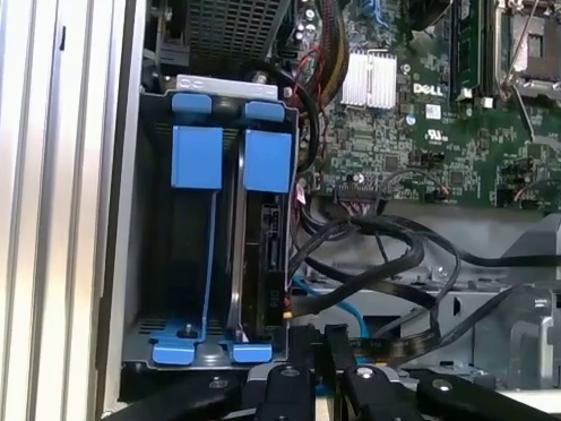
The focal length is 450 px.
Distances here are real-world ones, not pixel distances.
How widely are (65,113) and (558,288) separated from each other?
0.342 metres

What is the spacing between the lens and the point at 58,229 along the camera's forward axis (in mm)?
320

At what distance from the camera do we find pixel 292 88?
10.41 inches

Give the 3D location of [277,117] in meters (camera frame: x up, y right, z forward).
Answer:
(0.040, -0.001, 0.193)

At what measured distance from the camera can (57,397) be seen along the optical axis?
12.33 inches

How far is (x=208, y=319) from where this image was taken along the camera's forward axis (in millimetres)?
225

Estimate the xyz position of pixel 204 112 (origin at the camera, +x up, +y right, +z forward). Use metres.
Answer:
(0.041, -0.032, 0.188)

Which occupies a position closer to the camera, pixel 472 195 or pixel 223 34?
pixel 223 34

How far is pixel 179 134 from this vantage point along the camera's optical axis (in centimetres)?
18.8

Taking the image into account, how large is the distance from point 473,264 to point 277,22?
9.20 inches

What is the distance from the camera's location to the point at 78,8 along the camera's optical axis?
1.094 feet

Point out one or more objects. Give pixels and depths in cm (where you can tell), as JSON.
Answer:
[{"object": "blue wire", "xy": [355, 312]}, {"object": "grey drive cage", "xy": [132, 269]}, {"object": "disk", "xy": [262, 239], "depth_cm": 19.9}]

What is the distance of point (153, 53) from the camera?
0.652ft

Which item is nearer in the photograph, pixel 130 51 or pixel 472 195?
pixel 130 51

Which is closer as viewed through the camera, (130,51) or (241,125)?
(130,51)

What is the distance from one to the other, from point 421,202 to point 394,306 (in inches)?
4.81

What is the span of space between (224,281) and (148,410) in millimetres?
123

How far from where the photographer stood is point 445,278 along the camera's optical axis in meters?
0.367
